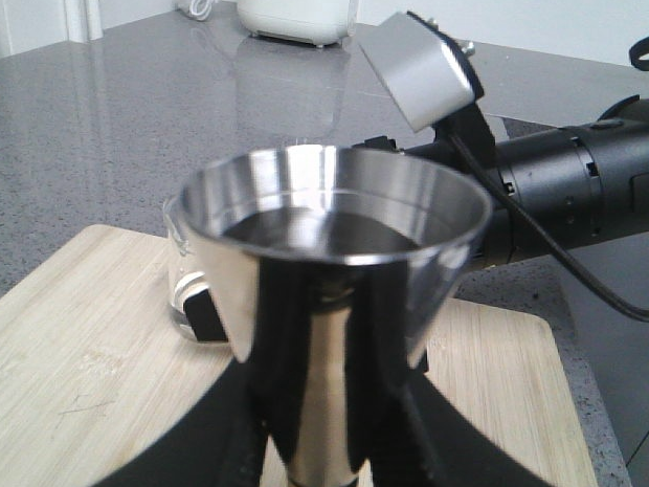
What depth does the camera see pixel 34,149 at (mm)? The estimated depth of pixel 34,149 from the camera is 437 mm.
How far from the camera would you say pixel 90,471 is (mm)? The camera is separated from pixel 90,471 by 187 mm.
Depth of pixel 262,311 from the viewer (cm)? The distance between the lens and pixel 262,311 is 6.5 cm.
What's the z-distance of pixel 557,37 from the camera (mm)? Pixel 557,37 is at a depth of 1160 mm.
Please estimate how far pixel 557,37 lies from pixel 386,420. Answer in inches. Going straight from pixel 557,37 to pixel 386,420 covers 50.6 in.
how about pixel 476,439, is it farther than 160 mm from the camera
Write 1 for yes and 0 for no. 0
